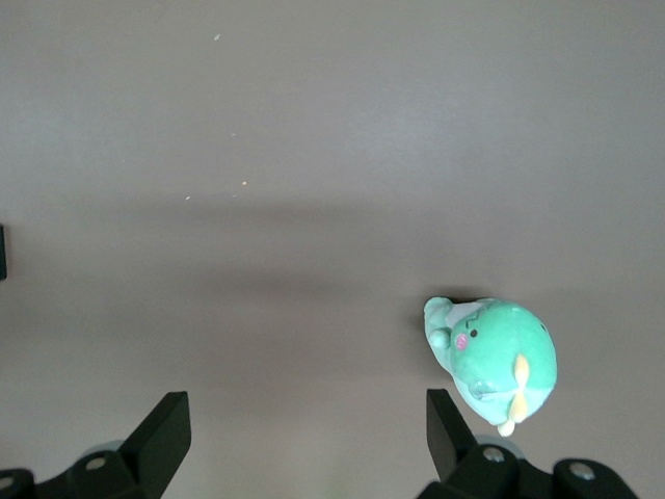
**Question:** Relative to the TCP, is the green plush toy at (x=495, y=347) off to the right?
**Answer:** yes

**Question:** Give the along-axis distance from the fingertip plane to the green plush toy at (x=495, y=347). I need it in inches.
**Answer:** 8.1

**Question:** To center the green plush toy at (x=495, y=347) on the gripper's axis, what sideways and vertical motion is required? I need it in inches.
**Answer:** 6.4 right / 2.2 down

